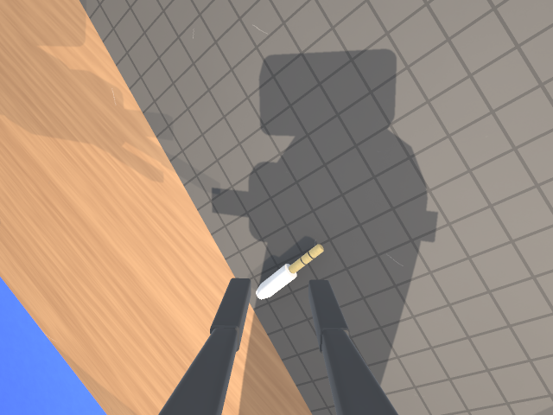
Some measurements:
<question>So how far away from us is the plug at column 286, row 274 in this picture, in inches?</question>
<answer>8.2 in.</answer>
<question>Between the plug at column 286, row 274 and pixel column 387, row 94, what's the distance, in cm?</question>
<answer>13.4 cm.</answer>
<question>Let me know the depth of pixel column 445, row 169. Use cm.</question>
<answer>17.2 cm.</answer>
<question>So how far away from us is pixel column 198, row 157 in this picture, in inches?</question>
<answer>9.1 in.</answer>
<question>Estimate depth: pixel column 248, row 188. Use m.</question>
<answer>0.220 m.</answer>
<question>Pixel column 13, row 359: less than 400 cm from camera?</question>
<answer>Yes.</answer>
